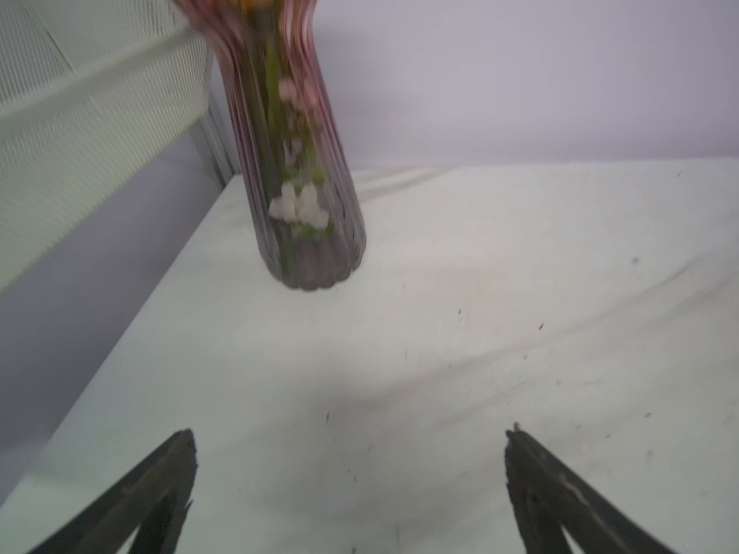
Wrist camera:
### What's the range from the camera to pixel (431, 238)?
It's 12.6in away.

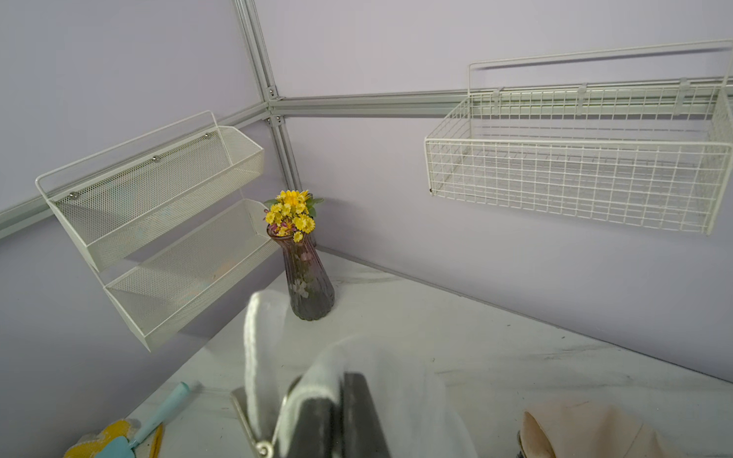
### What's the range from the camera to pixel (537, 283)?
It's 25.5in away.

